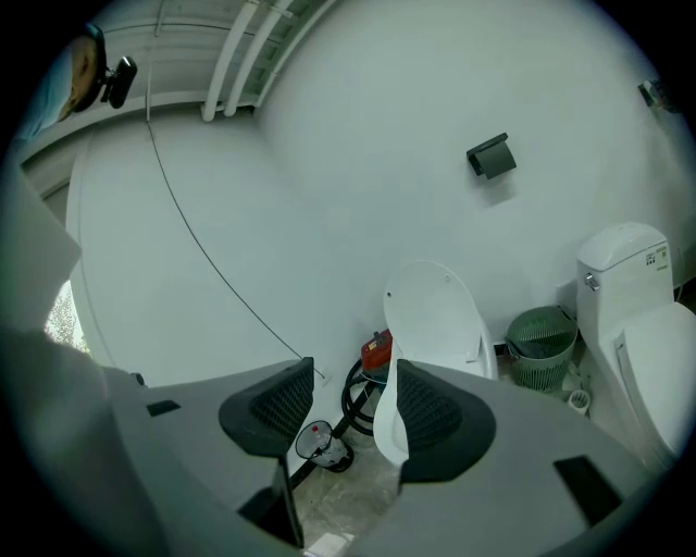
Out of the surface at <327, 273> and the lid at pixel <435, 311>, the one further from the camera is the surface at <327, 273>.
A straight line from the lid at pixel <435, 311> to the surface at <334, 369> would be 78.0 centimeters long.
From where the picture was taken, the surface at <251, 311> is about 79.2 centimeters away.
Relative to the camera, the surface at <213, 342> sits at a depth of 62.7 centimeters.
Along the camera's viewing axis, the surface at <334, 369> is 101.7 centimeters out.
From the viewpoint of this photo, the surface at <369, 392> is 105.3 centimeters away.
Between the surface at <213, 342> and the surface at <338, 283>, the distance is 88.2 centimeters.
